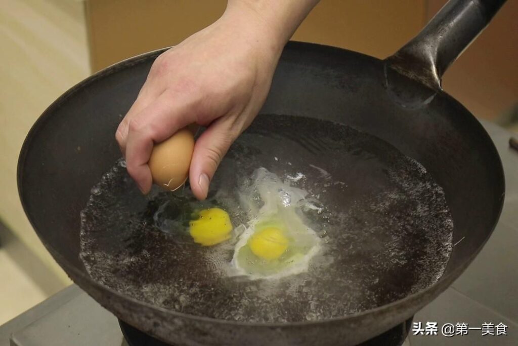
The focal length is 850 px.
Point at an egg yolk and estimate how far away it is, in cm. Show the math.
Position in the image: (211, 227)
Edge pixels: (190, 235), (229, 219)
Span in pixels = √((229 − 190)² + (235 − 219)²) = 42 px
Physical span ≈ 3.9 cm
Distance from the camera = focal length × physical span ÷ span in pixels = 850 × 3.9 ÷ 42 = 78.9 cm
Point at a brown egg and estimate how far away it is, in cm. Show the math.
Position in the image: (172, 160)
Edge pixels: (161, 187), (186, 127)
Span in pixels = √((186 − 161)² + (187 − 127)²) = 65 px
Physical span ≈ 5.7 cm
Distance from the camera = focal length × physical span ÷ span in pixels = 850 × 5.7 ÷ 65 = 74.5 cm
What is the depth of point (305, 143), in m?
0.89
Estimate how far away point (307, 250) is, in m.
0.77
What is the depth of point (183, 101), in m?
0.75
